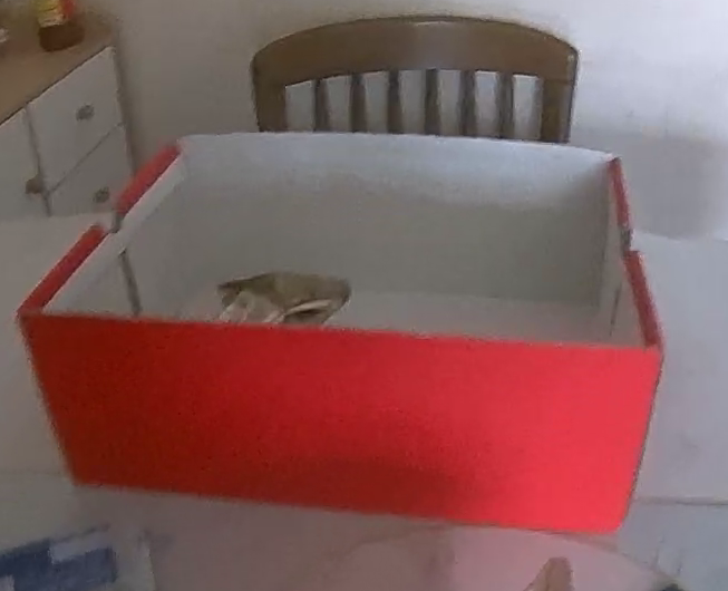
**the spot at pixel (535,512) further than 20 centimeters from cam
Yes or no?**
yes

**Next: depth of the spot at pixel (291,214) minus depth of the spot at pixel (2,483). Answer in centimetres.**
12.4

**Is the spot at pixel (60,67) or is the spot at pixel (638,301) the farther one from the camera?**
spot at pixel (60,67)

**I want to know how far the spot at pixel (327,354) is from the camera. Answer in centimetres.**
33.3

**the depth at the spot at pixel (711,206)? Answer in centimetres.**
127.9

**The spot at pixel (291,214) to the spot at pixel (327,354), how far? Answer in centimetres.**
22.1

